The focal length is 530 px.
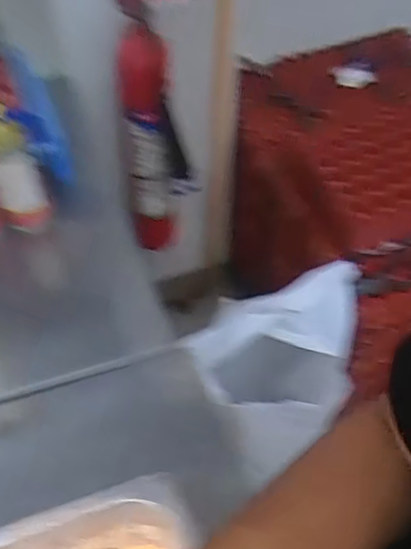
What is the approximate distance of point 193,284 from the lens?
164.7 cm

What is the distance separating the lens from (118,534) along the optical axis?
1.528 feet

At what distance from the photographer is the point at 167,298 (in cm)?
165.1

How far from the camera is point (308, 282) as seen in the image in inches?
41.57

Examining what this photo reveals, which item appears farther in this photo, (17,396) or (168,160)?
(168,160)

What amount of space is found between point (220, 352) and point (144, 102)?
1.811 ft

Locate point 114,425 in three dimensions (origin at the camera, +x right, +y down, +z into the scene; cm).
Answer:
(-12.0, 19.9, 66.8)

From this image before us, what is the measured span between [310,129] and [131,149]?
40.9cm

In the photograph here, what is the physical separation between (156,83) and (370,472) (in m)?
0.98

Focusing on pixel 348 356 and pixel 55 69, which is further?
pixel 55 69

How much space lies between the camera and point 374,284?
1.07m

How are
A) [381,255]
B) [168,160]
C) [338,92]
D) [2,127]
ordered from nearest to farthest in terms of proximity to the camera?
[2,127], [381,255], [168,160], [338,92]

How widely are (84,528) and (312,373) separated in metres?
0.69

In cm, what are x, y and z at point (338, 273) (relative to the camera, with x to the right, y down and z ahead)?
(25.4, 0.5, 106.2)

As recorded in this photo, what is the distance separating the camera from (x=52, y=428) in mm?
652

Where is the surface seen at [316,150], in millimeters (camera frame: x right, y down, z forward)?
(242, -261, 1272)

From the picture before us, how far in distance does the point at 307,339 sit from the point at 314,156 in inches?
17.72

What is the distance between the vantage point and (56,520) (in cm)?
42.1

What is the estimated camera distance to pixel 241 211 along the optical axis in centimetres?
151.2

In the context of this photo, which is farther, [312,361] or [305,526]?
[312,361]

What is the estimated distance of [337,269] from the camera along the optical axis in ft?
3.48

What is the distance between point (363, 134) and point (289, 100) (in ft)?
0.92

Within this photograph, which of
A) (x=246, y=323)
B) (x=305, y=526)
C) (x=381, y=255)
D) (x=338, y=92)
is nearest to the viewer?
(x=305, y=526)
